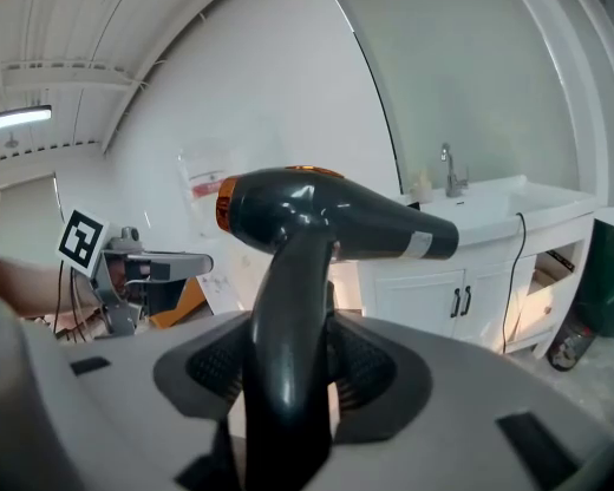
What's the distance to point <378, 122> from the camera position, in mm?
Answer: 746 millimetres, roughly.
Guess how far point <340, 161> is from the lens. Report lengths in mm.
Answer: Point <340, 161> sits about 881 millimetres away.
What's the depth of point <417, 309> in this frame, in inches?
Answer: About 21.8 inches.
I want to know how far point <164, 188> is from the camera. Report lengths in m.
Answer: Close to 1.409 metres.
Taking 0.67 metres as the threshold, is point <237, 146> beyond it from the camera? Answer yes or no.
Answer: Yes
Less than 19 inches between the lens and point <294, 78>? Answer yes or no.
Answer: No
